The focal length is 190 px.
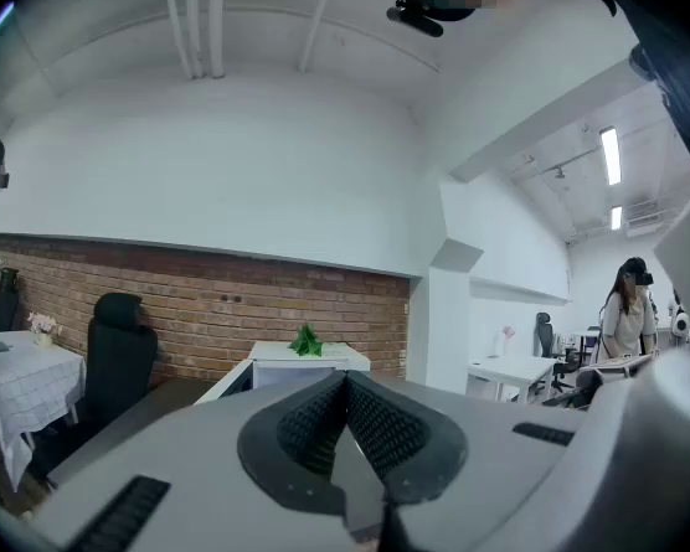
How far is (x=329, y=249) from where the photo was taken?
0.97 metres

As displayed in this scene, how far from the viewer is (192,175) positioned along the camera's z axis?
0.77m

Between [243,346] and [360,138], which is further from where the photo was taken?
[360,138]

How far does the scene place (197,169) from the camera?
783mm

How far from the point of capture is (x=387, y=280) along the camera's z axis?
122.2 centimetres

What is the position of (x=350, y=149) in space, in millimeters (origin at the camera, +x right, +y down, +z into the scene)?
(37, -867, 1145)

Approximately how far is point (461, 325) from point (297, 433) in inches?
54.18

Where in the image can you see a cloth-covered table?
(19, 383)

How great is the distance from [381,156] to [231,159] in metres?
1.00

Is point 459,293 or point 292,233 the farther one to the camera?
point 459,293

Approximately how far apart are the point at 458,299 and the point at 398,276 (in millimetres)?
460

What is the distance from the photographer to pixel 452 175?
116.4 centimetres

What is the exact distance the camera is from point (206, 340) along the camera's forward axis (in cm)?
79.5

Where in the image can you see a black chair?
(117,351)

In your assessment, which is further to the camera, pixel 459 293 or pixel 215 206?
pixel 459 293

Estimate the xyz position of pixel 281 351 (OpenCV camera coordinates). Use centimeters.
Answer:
(-24.4, 28.8, 66.2)

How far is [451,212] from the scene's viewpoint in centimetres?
106.0

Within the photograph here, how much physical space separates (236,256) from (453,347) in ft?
4.70

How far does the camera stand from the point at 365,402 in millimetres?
84
